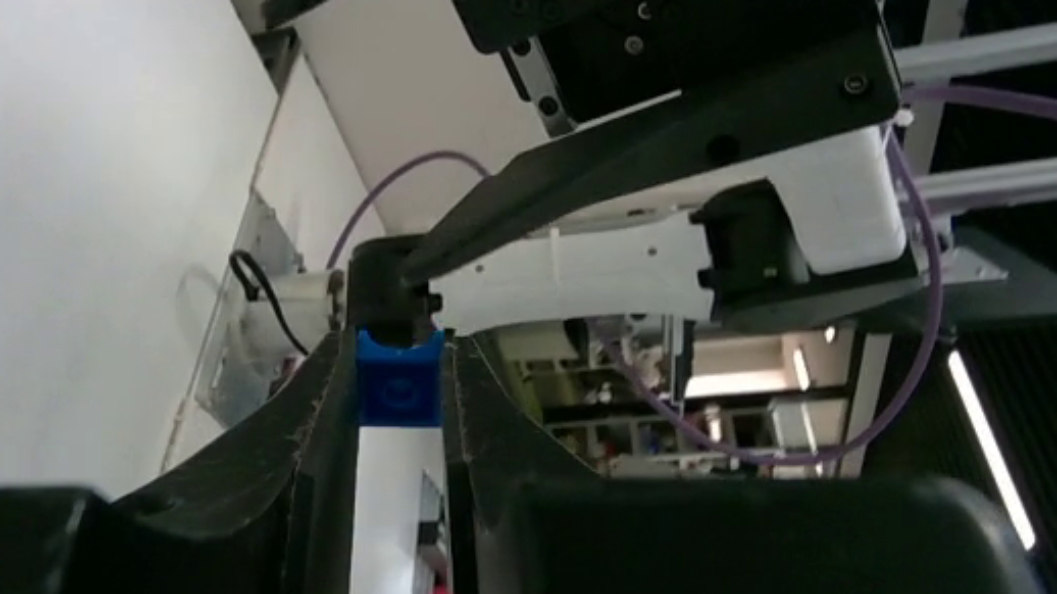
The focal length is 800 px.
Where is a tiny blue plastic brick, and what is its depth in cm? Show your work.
Position in the image: (398, 380)
Edges: (400, 350), (400, 427)
Span in the image = 427 − 350 = 77 px
Physical span ≈ 1.5 cm
Distance from the camera = focal length × physical span ÷ span in the image = 800 × 1.5 ÷ 77 = 15.6 cm
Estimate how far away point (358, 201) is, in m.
0.918
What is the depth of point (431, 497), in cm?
105.0
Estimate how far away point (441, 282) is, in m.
0.569
